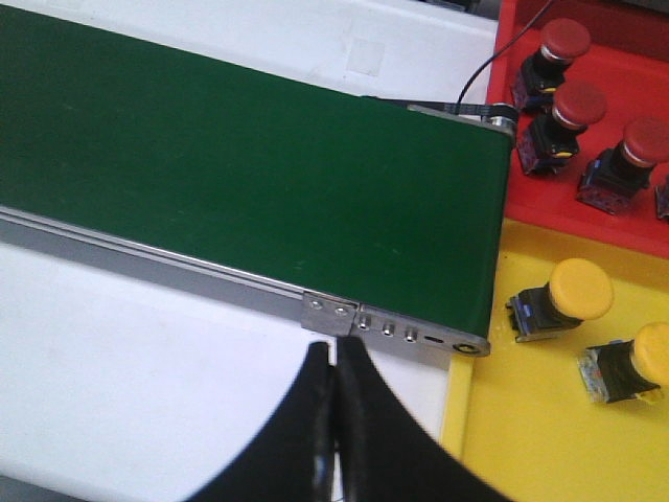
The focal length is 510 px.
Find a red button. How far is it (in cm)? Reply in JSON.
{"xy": [566, 37], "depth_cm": 39.5}
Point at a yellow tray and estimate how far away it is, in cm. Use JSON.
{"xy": [530, 433], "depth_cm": 34.2}
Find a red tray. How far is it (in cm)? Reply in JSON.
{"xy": [625, 62], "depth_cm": 49.4}
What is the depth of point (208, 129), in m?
0.34
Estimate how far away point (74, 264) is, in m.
0.37
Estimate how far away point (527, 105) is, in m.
0.44
